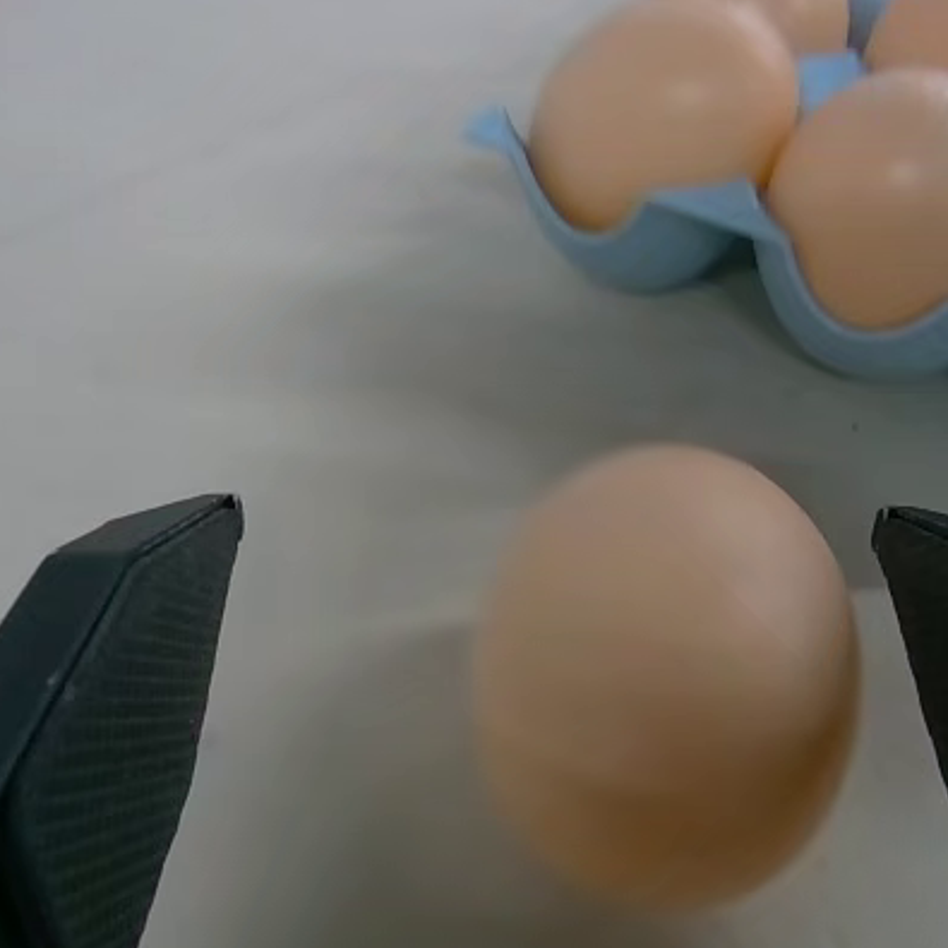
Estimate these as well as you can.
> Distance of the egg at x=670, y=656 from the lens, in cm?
Roughly 8.0 cm.
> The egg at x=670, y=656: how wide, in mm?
Best guess: 35 mm.
